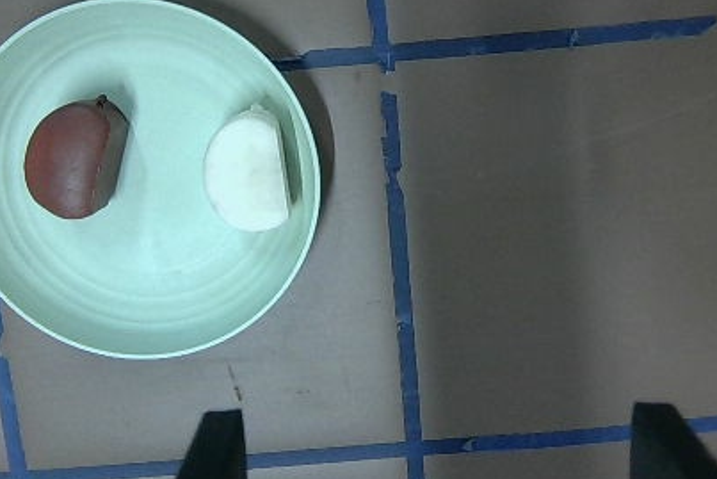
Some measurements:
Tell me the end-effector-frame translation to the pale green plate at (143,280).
left by 146 mm, then down by 52 mm, then forward by 310 mm
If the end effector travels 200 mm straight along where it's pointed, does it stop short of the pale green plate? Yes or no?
yes
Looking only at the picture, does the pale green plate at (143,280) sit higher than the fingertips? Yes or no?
yes
